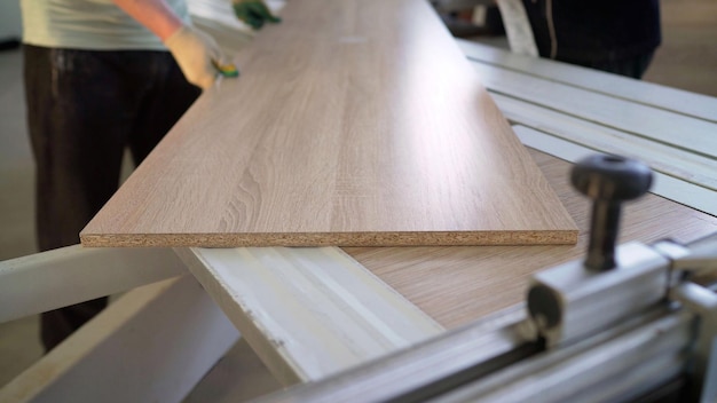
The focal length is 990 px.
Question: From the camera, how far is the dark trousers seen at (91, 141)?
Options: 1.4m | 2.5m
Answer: 2.5m

